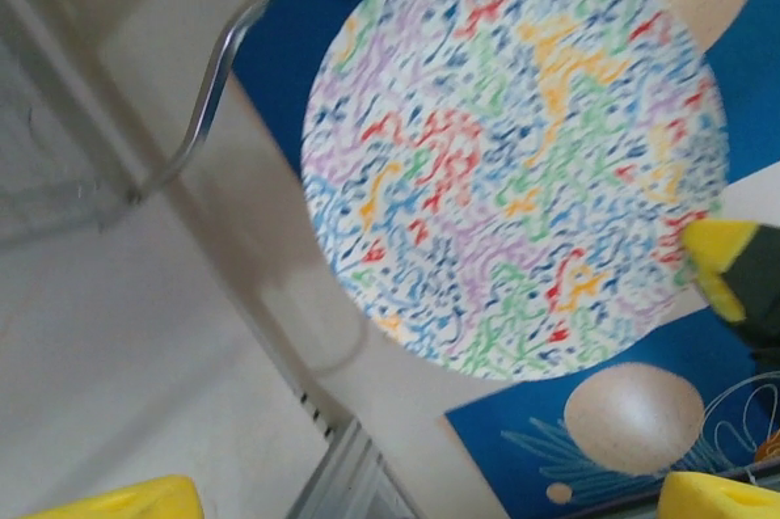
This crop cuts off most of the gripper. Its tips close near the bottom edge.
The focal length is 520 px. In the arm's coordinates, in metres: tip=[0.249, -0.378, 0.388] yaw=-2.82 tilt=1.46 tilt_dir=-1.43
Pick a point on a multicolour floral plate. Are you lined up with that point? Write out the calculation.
Multicolour floral plate: at (514, 152)
Spot straight below the gripper: left of the image
Gap right in the image ≈ 0.051 m
Gap up in the image ≈ 0.237 m
Image right, in the arm's axes = (cos(yaw), sin(yaw)) = (cos(-2.82), sin(-2.82)) = (-0.949, -0.316)
Image up, in the arm's axes = (-sin(yaw), cos(yaw)) = (0.316, -0.949)
Move = gap right × image right + gap up × image up = 0.051 × (-0.949, -0.316) + 0.237 × (0.316, -0.949) = (0.026, -0.241) m
Goal = tip + move = (0.249, -0.378) + (0.026, -0.241) = (0.275, -0.619) m
Distance to move = √(0.026² + (-0.241)²) = 0.242 m
Lined up (within 0.02 m)? 0.242 ≥ 0.02, so no
